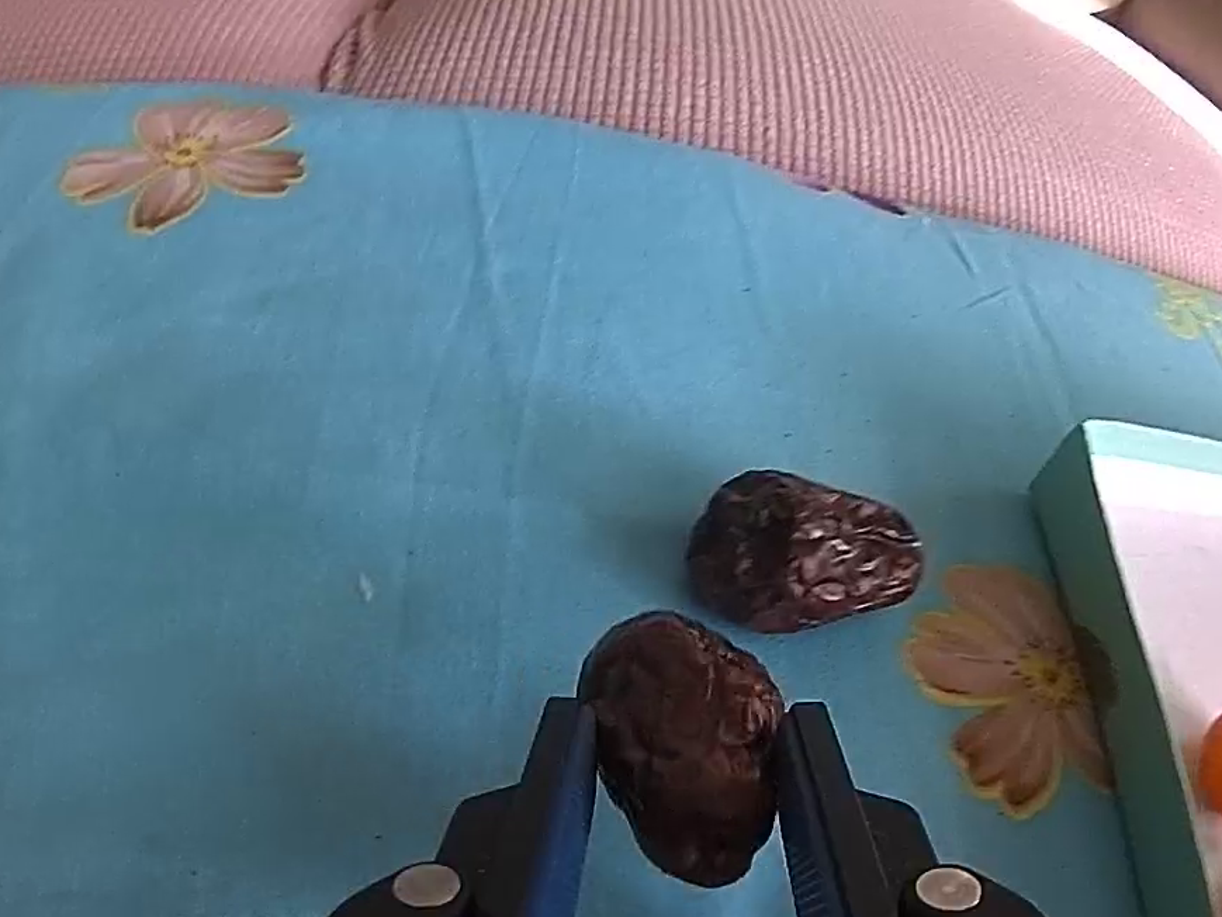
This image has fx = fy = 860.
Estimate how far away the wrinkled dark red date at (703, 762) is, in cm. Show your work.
Real size ≈ 4.1 cm
Edges: (632, 619), (752, 859)
Size in pixels = √((752 − 632)² + (859 − 619)²) = 268 px
Distance from the camera = focal length × real size ÷ size in pixels = 860 × 4.1 ÷ 268 = 13.2 cm
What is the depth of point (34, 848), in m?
0.120
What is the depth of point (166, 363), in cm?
19.5
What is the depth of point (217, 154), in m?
0.250
